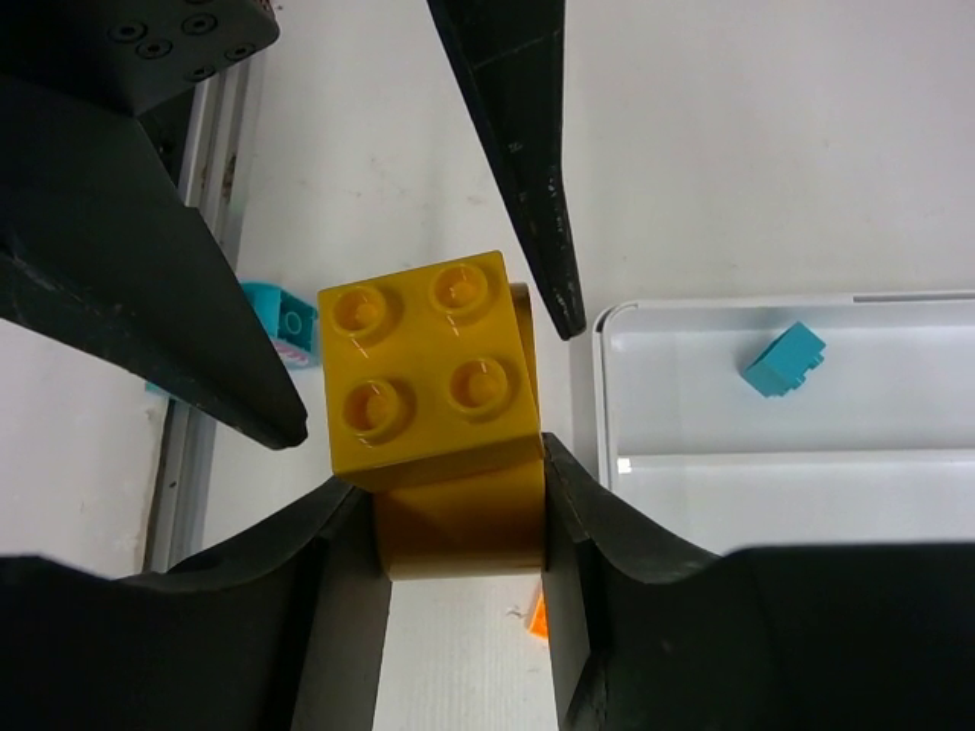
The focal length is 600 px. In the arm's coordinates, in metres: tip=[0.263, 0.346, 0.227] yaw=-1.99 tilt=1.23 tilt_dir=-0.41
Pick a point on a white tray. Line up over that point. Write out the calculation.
White tray: pixel (861, 456)
Going straight down, the gripper lands at: (469, 447)
Gap right in the picture ≈ 0.204 m
Gap up in the picture ≈ 0.033 m
Picture right, in the arm's axes = (cos(yaw), sin(yaw)) = (cos(-1.99), sin(-1.99)) = (-0.407, -0.913)
Picture up, in the arm's axes = (-sin(yaw), cos(yaw)) = (0.913, -0.407)
Move = gap right · picture right + gap up · picture up = 0.204 · (-0.407, -0.913) + 0.033 · (0.913, -0.407) = (-0.053, -0.200) m
Target = tip + move = (0.263, 0.346) + (-0.053, -0.200) = (0.210, 0.146) m
Distance to move = √((-0.053)² + (-0.200)²) = 0.207 m
Lined up before moving (within 0.02 m)? 0.207 ≥ 0.02, so no
